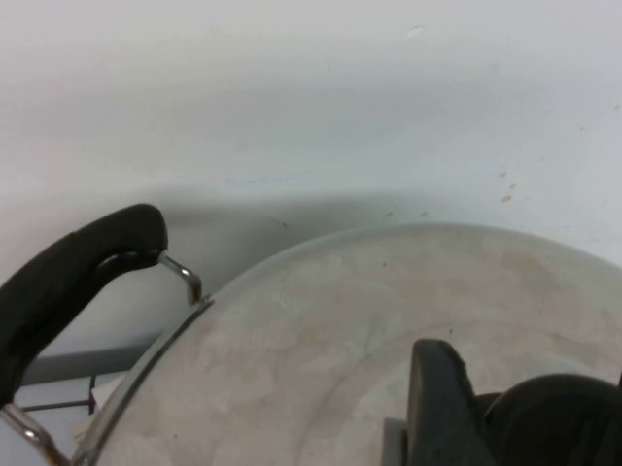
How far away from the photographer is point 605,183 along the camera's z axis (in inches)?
12.09

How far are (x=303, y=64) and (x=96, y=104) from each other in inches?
3.01

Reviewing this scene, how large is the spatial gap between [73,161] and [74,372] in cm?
15.0

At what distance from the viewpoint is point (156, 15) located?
0.626ft

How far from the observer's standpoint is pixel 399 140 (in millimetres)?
257

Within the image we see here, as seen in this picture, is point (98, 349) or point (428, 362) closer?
point (428, 362)

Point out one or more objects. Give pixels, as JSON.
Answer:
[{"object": "lid", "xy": [320, 360]}, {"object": "pot handle", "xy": [69, 282]}, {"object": "knob", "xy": [553, 418]}]

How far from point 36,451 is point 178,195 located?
0.157 metres

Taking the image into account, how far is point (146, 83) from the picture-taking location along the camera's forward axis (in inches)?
8.31

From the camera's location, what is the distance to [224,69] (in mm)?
212

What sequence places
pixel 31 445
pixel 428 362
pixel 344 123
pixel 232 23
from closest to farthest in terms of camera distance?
pixel 428 362, pixel 232 23, pixel 344 123, pixel 31 445

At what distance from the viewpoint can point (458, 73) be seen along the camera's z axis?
0.761 feet

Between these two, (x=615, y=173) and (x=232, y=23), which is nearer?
(x=232, y=23)

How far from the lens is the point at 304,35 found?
0.207 metres

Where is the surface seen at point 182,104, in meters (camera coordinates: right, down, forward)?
(-0.047, -0.051, 0.221)

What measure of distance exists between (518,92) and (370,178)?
7.2 centimetres

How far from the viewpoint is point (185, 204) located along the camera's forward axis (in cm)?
26.7

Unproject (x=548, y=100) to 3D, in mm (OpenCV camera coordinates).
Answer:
(103, -60, 252)
